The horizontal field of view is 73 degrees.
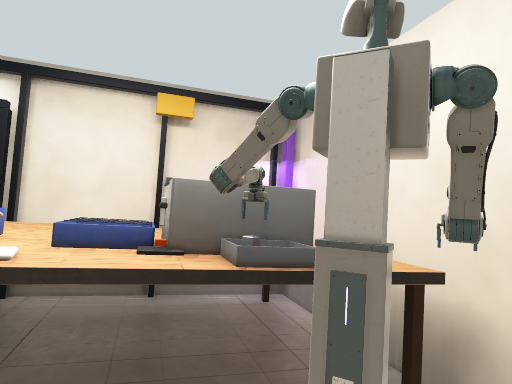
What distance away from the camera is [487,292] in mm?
1723

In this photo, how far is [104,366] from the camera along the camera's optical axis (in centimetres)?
206.9

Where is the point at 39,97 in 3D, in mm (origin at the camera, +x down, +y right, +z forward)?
(-956, -2190, 3518)

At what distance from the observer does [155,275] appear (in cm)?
129.1

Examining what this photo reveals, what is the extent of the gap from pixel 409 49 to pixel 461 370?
175.3cm

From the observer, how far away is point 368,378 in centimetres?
73.9

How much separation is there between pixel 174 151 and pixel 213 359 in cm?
233.7

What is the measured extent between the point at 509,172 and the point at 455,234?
92.5 cm

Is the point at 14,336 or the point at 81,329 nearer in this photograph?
the point at 14,336

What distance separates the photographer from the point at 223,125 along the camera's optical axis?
4.08 metres

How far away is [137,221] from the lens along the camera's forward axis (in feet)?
7.06

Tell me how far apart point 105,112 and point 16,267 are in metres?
2.88

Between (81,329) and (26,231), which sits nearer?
(26,231)

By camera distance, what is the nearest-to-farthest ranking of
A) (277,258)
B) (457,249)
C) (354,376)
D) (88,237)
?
(354,376) → (277,258) → (88,237) → (457,249)

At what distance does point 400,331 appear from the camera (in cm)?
227.2

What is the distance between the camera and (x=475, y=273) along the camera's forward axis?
1.79m

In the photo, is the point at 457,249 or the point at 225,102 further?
the point at 225,102

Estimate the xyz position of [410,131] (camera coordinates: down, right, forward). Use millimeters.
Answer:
(-148, 379, 853)

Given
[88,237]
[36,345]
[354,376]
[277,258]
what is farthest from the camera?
[36,345]

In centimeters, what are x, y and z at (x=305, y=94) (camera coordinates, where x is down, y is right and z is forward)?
(-29.6, 15.0, 105.7)

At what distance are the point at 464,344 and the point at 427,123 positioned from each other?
1531 mm

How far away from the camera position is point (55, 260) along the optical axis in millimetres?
1329

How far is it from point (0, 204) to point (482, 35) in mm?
4007
